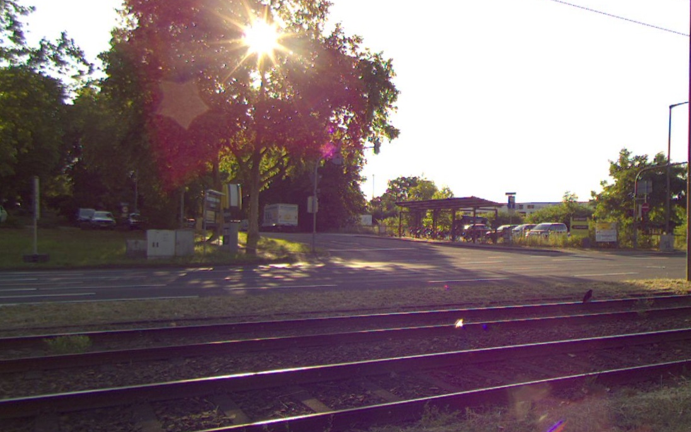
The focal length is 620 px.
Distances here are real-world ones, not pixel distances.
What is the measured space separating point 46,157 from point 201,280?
51985mm

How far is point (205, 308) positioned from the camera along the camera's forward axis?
1031 centimetres

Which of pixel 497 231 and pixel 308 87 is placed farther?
pixel 497 231

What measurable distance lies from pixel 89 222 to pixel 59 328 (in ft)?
141

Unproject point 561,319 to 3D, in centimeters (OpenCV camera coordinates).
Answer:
(360, 166, 1007)

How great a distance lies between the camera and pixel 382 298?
37.8 feet

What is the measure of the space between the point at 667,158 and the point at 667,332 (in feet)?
128

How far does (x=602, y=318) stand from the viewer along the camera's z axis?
10022mm

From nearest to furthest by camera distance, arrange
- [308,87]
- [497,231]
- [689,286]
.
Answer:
[689,286], [308,87], [497,231]

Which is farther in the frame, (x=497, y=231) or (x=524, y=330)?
(x=497, y=231)

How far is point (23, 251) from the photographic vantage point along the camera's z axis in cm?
2493

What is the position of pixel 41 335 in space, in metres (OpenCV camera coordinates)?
(-3.84, 1.47, 8.30)

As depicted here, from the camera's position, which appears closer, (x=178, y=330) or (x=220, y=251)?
(x=178, y=330)

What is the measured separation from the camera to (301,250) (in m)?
33.0

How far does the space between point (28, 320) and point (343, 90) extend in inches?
1193

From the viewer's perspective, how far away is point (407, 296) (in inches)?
475

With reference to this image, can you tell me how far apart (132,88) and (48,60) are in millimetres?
7783

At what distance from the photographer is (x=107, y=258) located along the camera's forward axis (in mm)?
25404

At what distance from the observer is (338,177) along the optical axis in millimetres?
75889

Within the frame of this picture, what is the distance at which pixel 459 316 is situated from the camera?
10.8 meters

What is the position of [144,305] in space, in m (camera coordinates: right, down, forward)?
(-3.20, 1.38, 10.29)

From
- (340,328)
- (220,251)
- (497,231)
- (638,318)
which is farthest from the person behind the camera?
(497,231)

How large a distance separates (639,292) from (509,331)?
5912 millimetres
